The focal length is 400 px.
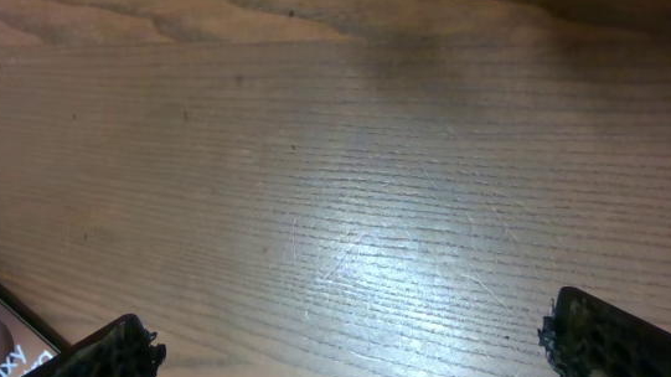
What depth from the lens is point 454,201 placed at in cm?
17.2

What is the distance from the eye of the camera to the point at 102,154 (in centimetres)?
22.9

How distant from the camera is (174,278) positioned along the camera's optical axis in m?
0.237

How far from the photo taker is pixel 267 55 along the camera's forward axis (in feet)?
0.595

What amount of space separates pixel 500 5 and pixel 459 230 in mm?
90

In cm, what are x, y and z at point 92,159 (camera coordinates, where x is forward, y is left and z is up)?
(23.3, 14.2, 1.7)

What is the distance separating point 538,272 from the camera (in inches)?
6.64

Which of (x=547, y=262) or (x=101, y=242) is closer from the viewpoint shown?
(x=547, y=262)

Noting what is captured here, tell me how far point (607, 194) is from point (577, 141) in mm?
23

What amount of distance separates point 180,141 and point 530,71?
0.546ft

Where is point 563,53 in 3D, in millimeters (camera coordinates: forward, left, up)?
(145, -83, 49)

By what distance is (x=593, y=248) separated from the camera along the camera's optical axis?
0.159 metres

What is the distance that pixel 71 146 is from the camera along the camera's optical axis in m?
0.235

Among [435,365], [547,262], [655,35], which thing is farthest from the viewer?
[435,365]

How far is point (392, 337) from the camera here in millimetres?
200

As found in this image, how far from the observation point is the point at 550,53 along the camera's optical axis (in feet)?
0.482

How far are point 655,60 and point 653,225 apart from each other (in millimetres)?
60

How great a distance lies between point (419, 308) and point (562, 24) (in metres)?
0.132

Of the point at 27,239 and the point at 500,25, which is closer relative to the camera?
the point at 500,25

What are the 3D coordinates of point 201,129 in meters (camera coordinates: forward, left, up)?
(0.204, 0.068, 0.030)

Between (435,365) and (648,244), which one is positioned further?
(435,365)

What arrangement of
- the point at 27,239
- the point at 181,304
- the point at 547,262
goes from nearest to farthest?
the point at 547,262
the point at 181,304
the point at 27,239

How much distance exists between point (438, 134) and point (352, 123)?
0.122 ft
